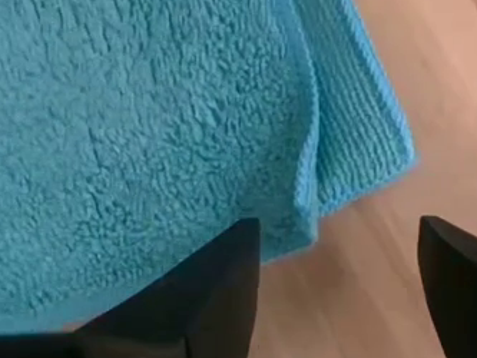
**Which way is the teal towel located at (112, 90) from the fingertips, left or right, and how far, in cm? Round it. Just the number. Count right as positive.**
-6

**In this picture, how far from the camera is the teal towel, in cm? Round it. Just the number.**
13

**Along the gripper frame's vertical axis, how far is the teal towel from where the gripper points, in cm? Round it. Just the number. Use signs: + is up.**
3

